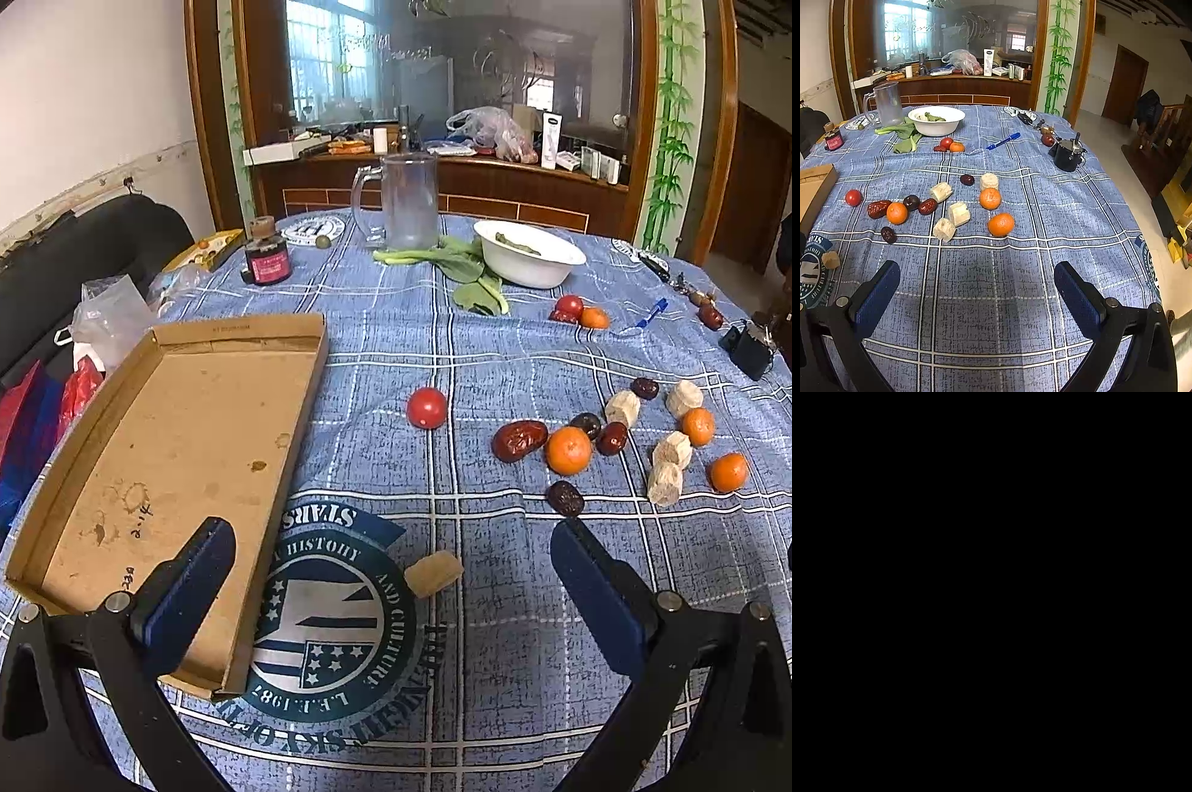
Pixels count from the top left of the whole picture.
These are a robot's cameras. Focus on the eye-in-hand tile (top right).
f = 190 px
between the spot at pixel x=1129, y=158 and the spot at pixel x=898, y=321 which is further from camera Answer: The spot at pixel x=1129, y=158.
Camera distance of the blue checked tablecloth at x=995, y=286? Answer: Looks like 20.3 cm.
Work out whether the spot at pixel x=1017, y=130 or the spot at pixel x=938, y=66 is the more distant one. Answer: The spot at pixel x=938, y=66 is further.
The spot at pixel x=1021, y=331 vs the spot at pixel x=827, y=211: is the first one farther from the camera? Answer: no
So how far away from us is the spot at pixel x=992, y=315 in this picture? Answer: Close to 17.7 cm.
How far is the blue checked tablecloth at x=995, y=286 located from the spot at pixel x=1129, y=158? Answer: Around 303.7 cm, point to point.
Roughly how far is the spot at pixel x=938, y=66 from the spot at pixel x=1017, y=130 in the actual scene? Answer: approx 92.8 cm
